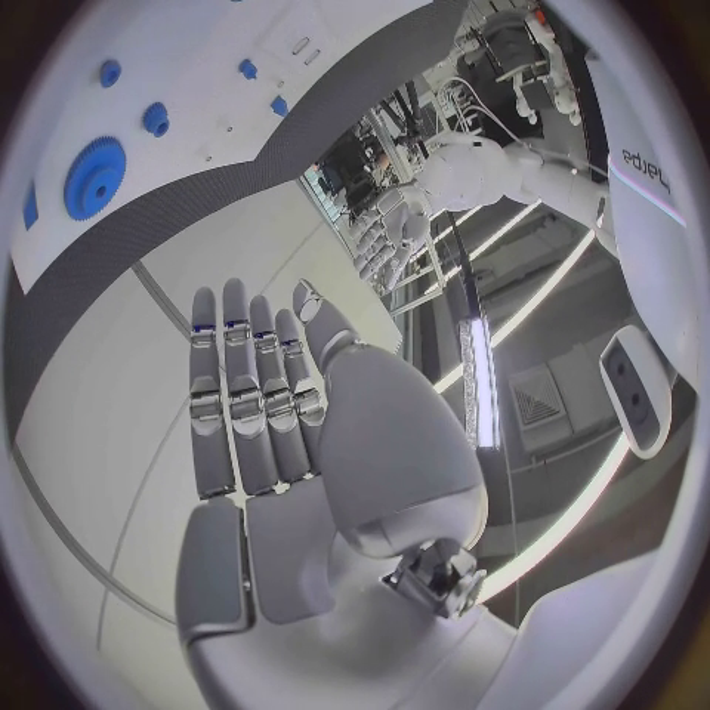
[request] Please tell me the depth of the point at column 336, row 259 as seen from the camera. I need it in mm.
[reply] approximately 1204 mm
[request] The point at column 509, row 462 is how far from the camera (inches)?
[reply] approximately 68.8 in
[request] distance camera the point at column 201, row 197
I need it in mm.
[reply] approximately 230 mm
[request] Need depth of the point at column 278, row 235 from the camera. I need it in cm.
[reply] approximately 99.4 cm
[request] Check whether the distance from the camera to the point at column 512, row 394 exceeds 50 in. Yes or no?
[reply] yes
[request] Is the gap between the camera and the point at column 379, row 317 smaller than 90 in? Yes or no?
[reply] yes
